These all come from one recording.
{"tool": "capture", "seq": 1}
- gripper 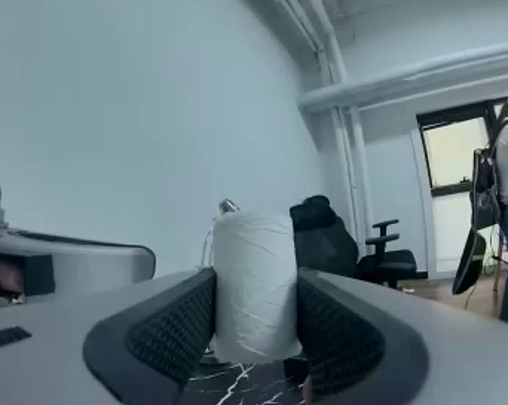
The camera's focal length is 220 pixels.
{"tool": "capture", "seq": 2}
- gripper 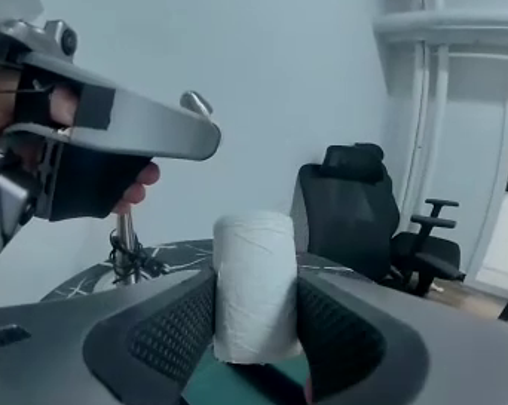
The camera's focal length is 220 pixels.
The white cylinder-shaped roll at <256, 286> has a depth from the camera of 0.3 ft.
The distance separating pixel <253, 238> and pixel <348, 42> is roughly 5.1 ft.
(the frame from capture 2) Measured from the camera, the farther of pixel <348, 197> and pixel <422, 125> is pixel <422, 125>.
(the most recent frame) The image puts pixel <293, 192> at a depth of 3.8 ft.
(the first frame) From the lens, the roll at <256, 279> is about 0.3 ft away.
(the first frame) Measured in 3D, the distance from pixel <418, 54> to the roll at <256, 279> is 9.3 ft.
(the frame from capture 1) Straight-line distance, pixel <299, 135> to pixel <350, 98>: 2.2 ft.
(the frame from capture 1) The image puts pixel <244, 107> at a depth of 4.3 ft.
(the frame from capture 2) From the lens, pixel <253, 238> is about 0.3 ft away.
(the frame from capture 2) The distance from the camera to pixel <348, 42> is 3.6 ft.
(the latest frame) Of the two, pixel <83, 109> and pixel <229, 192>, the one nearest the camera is pixel <83, 109>.
